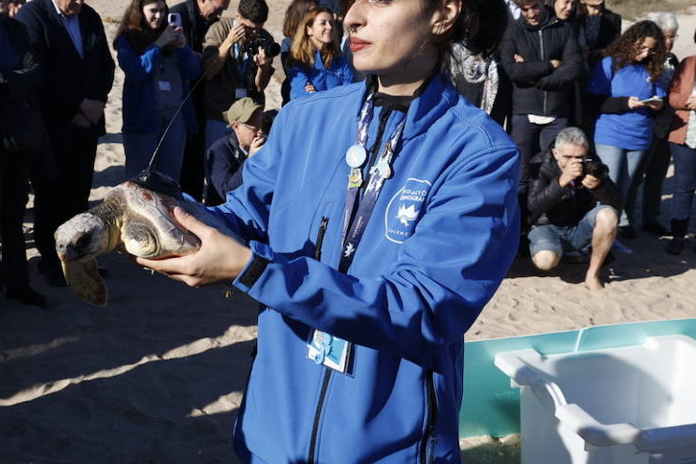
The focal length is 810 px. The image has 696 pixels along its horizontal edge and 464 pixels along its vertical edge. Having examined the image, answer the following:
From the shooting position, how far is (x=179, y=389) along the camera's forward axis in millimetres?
4203

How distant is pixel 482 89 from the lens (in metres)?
6.46

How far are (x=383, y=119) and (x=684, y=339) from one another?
8.81 ft

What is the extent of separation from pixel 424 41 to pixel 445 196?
346 mm

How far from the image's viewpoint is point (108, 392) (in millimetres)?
4100

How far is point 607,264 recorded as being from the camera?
6466 millimetres

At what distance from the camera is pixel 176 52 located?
6046 mm

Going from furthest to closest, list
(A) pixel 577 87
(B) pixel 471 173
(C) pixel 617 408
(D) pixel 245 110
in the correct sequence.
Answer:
(A) pixel 577 87, (D) pixel 245 110, (C) pixel 617 408, (B) pixel 471 173

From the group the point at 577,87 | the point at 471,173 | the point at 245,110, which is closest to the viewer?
the point at 471,173

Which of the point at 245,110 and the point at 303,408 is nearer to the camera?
the point at 303,408

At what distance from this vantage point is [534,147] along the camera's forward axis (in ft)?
22.5

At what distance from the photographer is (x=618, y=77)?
6.93 m

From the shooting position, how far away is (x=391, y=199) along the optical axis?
156cm

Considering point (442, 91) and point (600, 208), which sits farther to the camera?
point (600, 208)

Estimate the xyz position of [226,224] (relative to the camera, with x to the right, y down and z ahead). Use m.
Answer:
(-0.26, -0.02, 1.71)

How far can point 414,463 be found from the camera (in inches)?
62.2

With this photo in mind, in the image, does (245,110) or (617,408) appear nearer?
(617,408)

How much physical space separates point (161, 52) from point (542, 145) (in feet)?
10.3

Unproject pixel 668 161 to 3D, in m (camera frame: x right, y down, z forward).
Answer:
(2.85, -0.64, 7.54)

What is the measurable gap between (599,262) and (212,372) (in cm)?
327

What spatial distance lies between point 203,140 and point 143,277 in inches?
55.4

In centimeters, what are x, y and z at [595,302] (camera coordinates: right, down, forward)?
(174, 49, 602)

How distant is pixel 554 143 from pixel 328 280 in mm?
5390
